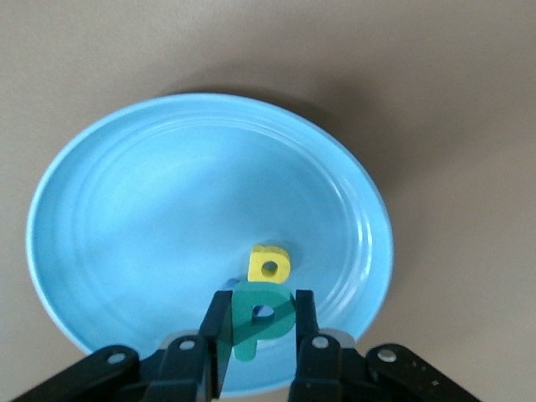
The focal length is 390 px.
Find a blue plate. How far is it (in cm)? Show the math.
Pixel: (151, 209)
Opposite edges: (27, 237), (383, 205)
Size in pixels = sqrt((383 - 27)^2 + (237 - 205)^2) = 357 px
Physical size ≈ 18.5 cm
Depth = focal length * physical size / size in pixels = 390 * 18.5 / 357 = 20.2 cm
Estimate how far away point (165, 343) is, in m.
0.22
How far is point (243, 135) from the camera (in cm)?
20.2
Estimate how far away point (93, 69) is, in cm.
19.5
